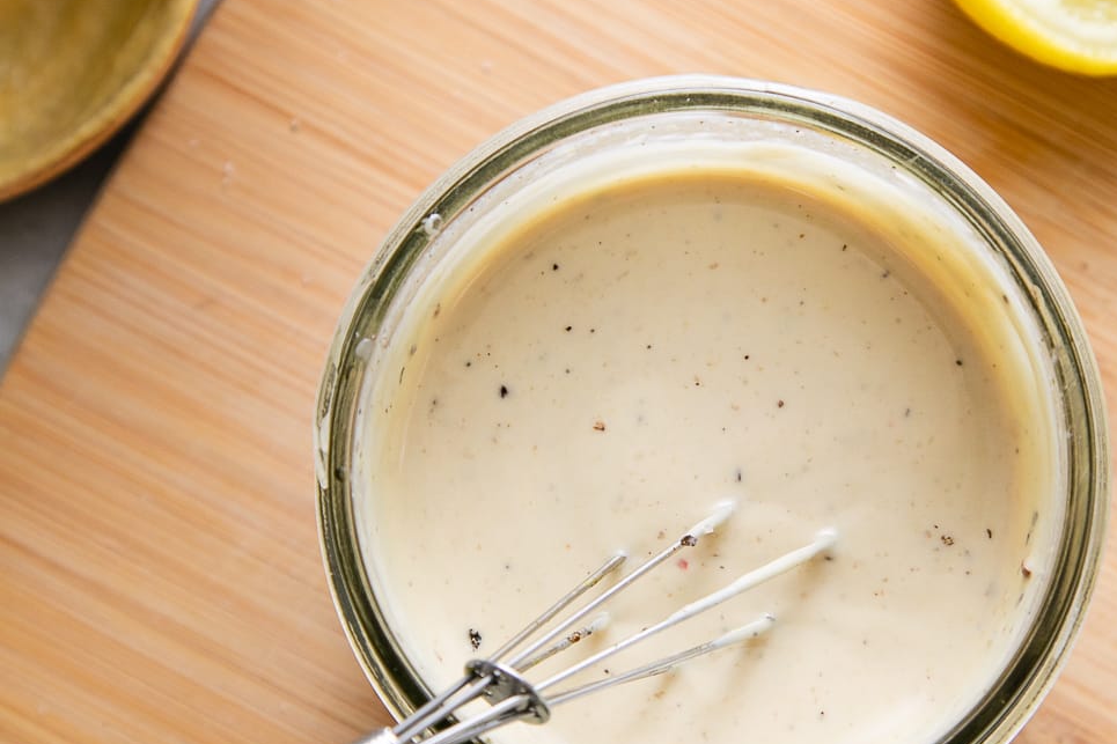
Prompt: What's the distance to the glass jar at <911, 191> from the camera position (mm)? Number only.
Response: 362

